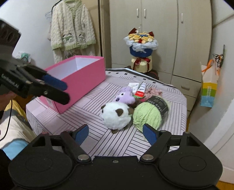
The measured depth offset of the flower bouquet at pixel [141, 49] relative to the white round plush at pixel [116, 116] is 51.1 centimeters.
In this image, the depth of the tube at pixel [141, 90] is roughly 40.2 centimeters.
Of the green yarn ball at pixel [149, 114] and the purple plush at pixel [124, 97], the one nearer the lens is the green yarn ball.
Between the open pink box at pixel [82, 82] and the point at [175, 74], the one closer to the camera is the open pink box at pixel [82, 82].
